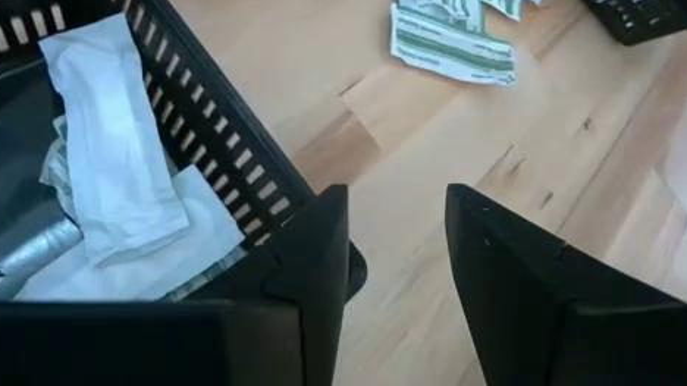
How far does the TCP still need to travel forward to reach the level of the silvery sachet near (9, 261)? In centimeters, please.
Roughly 3.6 cm.
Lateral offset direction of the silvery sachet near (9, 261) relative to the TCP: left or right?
Left.
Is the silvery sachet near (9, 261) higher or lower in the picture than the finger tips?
Lower.
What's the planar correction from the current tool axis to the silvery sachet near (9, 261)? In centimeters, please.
Left 12.7 cm; down 4.1 cm.
